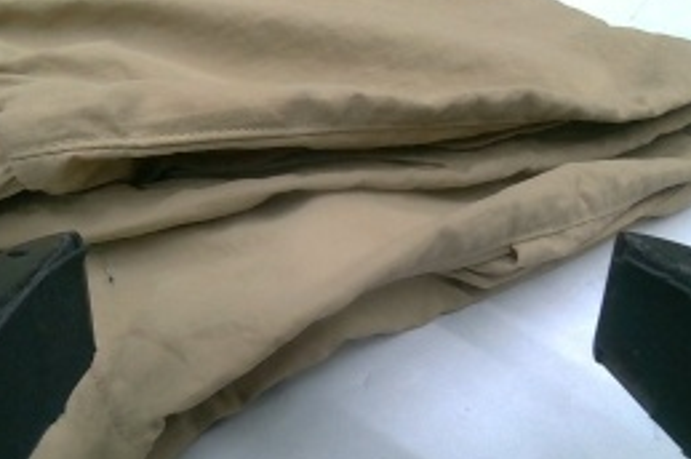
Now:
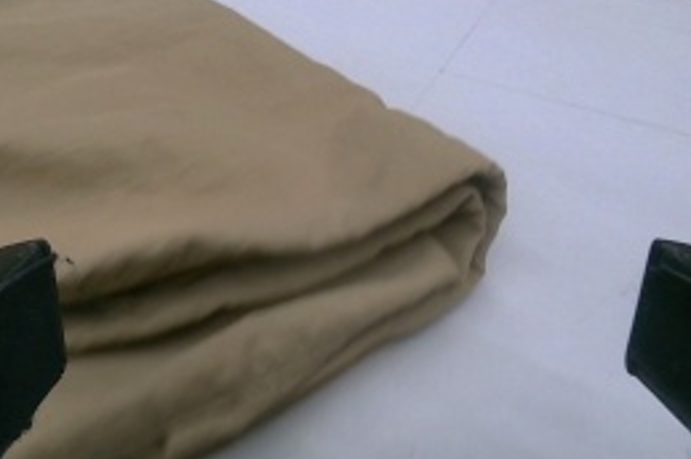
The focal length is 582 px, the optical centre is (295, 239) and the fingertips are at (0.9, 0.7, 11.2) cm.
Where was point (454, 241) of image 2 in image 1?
out of view
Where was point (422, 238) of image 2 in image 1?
[685, 132]
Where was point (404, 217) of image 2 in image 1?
[689, 105]
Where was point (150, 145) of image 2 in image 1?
[404, 31]
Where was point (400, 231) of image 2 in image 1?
[676, 120]
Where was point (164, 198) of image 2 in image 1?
[422, 74]
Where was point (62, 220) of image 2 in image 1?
[328, 84]
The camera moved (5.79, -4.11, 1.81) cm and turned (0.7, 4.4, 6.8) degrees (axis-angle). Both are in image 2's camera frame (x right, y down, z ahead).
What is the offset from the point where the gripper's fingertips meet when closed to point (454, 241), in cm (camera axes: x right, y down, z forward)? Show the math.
Match in image 1: out of view, so can't triangulate
Depth by eye ~ 16.4 cm
Right of the camera = (x - centre x) * depth / focal length = (454 - 295) * 16.4 / 582 = 4.5 cm
Down from the camera = (y - centre y) * depth / focal length = (241 - 239) * 16.4 / 582 = 0.1 cm
From the fingertips = (right, down, depth) - fingertips = (4.5, 0.1, 16.4) - (0.9, 0.7, 11.2) = (3.6, -0.6, 5.2) cm
If I closed now, would that point be between the fingertips? no
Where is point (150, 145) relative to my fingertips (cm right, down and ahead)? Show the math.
Match in image 1: (404, 31)
Lens distortion: small
With the camera's turn undone = (404, 31) rotated by (-0.7, -4.4, -6.8) degrees = (334, 32)
Disparity in x = 334 - 150 = 184 px
Pixels from centre = 334 - 295 = 39 px
Depth = (focal length * move right - pixels from centre * move ahead) / disparity = (582 * 5.79 - 39 * 1.81) / 184 = (3369.78 - 70.59) / 184 = 3299.19 / 184 = 17.9 cm
Right of the camera = (x - centre x) * depth / focal length = (150 - 295) * 17.9 / 582 = -4.5 cm
Down from the camera = (y - centre y) * depth / focal length = (145 - 239) * 17.9 / 582 = -2.9 cm
From the fingertips = (right, down, depth) - fingertips = (-4.5, -2.9, 17.9) - (0.9, 0.7, 11.2) = (-5.4, -3.6, 6.7) cm
If I closed now, would that point be between the fingertips? no
